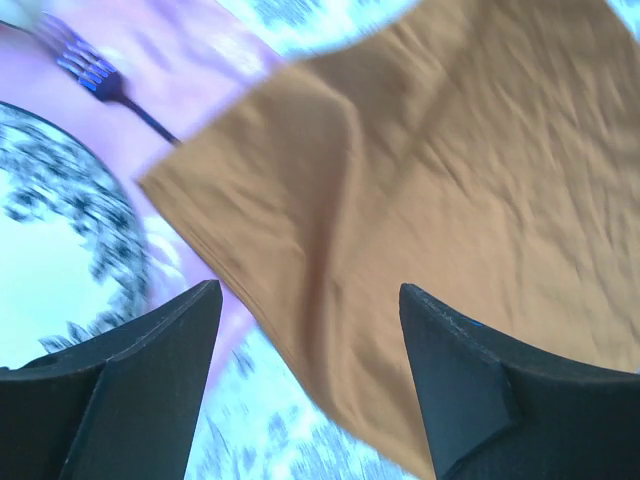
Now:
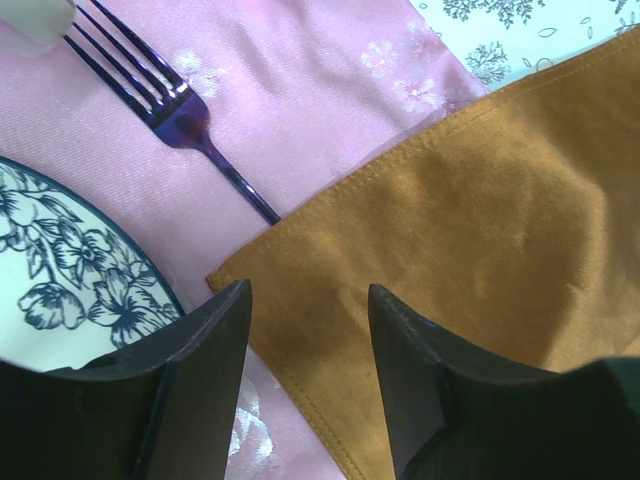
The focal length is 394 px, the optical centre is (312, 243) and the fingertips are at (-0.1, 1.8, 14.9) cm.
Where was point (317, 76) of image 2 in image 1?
[190, 58]
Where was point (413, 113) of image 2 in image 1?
[249, 75]
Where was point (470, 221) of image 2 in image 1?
[292, 132]
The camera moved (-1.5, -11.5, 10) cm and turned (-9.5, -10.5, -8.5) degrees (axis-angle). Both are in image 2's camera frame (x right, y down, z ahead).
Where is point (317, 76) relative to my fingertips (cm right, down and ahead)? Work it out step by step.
Same point in image 1: (190, 58)
Lens distortion: small
Corrected for the turn = (190, 58) rotated by (9.5, 10.5, 8.5) degrees = (292, -33)
Shift in y = -33 - 76 = -109 px
Pixels from centre = -33 - 243 = -276 px
Depth = (focal length · move down - pixels from centre · move ahead) / shift = (394 · (-11.5) - (-276) · 10) / (-109) = (-4531 - (-2760)) / (-109) = -1771 / (-109) = 16.2 cm
Right of the camera = (x - centre x) · depth / focal length = (317 - 312) · 16.2 / 394 = 0.2 cm
Down from the camera = (y - centre y) · depth / focal length = (76 - 243) · 16.2 / 394 = -6.9 cm
From the fingertips = (right, down, depth) - fingertips = (0.2, -6.9, 16.2) - (-0.1, 1.8, 14.9) = (0.3, -8.7, 1.3) cm
Is that point where the fingertips would close? no
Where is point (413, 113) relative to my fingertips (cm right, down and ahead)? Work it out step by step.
Same point in image 1: (249, 75)
Lens distortion: small
Corrected for the turn = (249, 75) rotated by (9.5, 10.5, 8.5) degrees = (352, -10)
Shift in y = -10 - 113 = -123 px
Pixels from centre = -10 - 243 = -253 px
Depth = (focal length · move down - pixels from centre · move ahead) / shift = (394 · (-11.5) - (-253) · 10) / (-123) = (-4531 - (-2530)) / (-123) = -2001 / (-123) = 16.3 cm
Right of the camera = (x - centre x) · depth / focal length = (413 - 312) · 16.3 / 394 = 4.2 cm
Down from the camera = (y - centre y) · depth / focal length = (113 - 243) · 16.3 / 394 = -5.4 cm
From the fingertips = (right, down, depth) - fingertips = (4.2, -5.4, 16.3) - (-0.1, 1.8, 14.9) = (4.3, -7.2, 1.4) cm
Is that point where the fingertips would close? no
